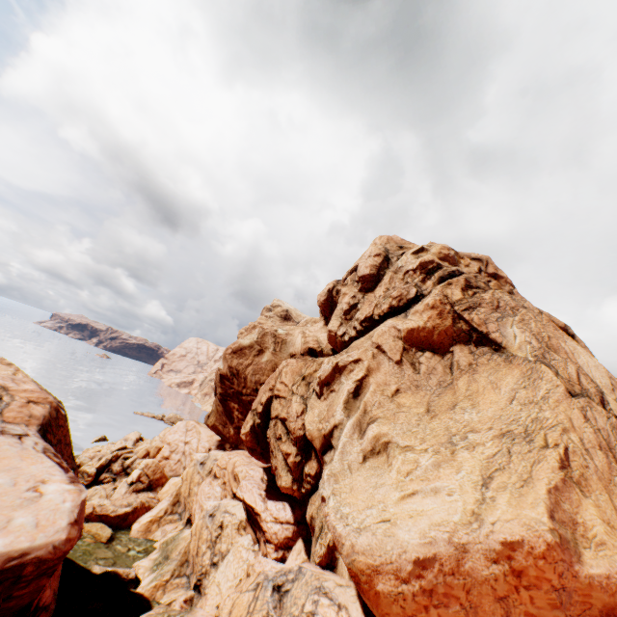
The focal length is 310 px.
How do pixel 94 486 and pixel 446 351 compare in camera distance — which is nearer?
pixel 446 351

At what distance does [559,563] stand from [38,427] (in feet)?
79.6

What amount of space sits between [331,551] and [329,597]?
8.79 ft

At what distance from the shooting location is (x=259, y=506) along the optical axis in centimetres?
2216

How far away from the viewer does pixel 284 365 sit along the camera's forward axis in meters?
23.2

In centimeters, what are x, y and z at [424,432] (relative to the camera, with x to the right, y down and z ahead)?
(560, 598, 1488)

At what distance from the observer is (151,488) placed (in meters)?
37.8

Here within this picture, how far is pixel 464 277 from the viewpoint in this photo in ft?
74.3

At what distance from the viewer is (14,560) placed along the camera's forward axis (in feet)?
36.9

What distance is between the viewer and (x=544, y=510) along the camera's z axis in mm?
11055

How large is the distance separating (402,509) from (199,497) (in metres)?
25.0

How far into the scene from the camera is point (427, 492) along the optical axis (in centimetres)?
1238

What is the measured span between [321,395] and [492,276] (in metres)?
21.2

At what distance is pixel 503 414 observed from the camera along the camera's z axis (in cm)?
1539

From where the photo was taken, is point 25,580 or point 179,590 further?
point 179,590

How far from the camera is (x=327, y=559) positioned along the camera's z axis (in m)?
15.5

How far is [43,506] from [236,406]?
2275cm

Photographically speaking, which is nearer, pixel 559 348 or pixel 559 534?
pixel 559 534

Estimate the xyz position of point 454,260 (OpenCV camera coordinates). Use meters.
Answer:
(11.64, -3.80, 24.58)

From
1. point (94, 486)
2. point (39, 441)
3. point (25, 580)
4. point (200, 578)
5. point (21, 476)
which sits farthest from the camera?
point (94, 486)

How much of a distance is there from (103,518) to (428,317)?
3815 cm

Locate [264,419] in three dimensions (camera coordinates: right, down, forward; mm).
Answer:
(-3257, 8268, 22906)

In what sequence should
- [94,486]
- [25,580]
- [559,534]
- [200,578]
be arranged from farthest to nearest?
1. [94,486]
2. [200,578]
3. [25,580]
4. [559,534]
